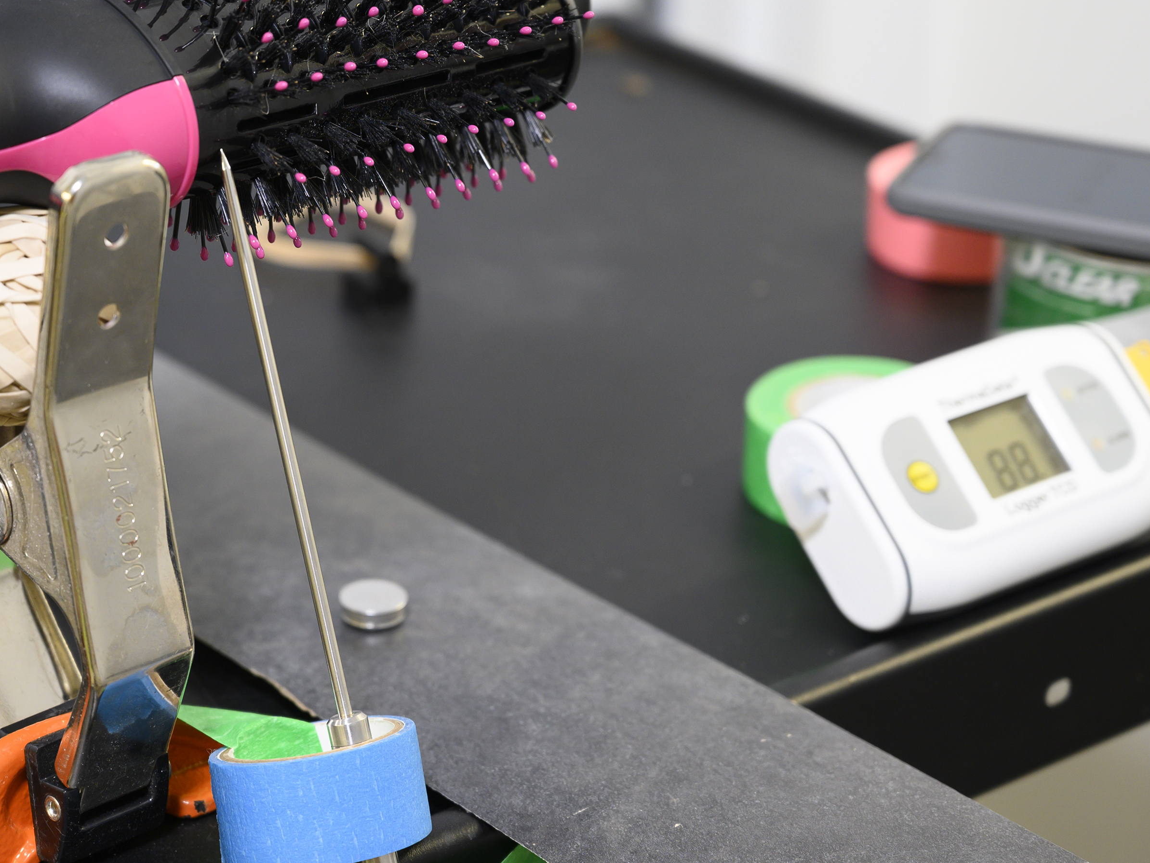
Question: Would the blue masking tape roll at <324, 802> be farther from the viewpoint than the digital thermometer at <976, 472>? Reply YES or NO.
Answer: NO

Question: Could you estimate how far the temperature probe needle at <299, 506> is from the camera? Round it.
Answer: about 52 centimetres

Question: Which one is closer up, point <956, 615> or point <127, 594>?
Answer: point <127, 594>

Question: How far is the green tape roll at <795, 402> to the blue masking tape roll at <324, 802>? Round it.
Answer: about 25 centimetres

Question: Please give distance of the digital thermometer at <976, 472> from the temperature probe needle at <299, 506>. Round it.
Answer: about 22 centimetres

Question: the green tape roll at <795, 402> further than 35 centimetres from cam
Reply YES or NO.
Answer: YES

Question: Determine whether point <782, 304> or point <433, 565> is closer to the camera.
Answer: point <433, 565>

